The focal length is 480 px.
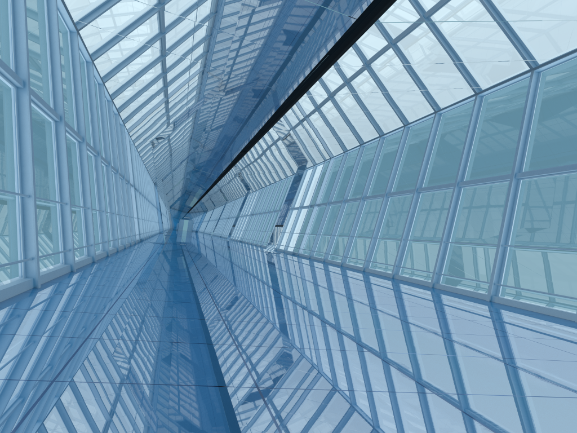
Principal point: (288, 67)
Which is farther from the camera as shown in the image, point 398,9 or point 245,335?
point 398,9

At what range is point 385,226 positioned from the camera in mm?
32832

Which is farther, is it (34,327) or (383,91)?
(383,91)

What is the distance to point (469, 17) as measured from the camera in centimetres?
659

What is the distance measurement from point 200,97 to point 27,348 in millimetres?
9523

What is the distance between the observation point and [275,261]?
14.5 m

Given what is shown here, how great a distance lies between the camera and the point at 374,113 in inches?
503

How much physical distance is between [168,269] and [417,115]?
8.14 meters

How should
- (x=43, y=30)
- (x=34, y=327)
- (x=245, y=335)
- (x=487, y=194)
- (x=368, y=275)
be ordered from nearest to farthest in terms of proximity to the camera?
(x=34, y=327) → (x=245, y=335) → (x=368, y=275) → (x=43, y=30) → (x=487, y=194)

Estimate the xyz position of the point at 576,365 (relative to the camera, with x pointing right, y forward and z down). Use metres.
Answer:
(2.27, 3.76, 2.34)

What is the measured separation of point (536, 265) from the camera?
37957 mm

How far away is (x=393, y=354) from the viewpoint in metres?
3.54

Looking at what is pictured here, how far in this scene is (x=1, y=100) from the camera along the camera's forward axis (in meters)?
25.5

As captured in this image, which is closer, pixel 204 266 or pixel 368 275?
pixel 204 266

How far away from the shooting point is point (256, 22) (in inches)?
288

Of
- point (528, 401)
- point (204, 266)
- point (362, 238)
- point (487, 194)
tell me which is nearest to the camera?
point (528, 401)

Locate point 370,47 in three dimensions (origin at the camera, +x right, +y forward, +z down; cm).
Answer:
(128, 742, -31)

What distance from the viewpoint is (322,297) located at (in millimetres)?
6656

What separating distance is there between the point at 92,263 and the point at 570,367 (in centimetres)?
761

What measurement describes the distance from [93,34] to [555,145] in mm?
44205

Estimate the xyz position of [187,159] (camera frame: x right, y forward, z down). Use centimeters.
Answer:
(-502, 2381, 459)

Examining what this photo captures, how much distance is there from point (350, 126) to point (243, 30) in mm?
7567

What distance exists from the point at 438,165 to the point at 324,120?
2745cm
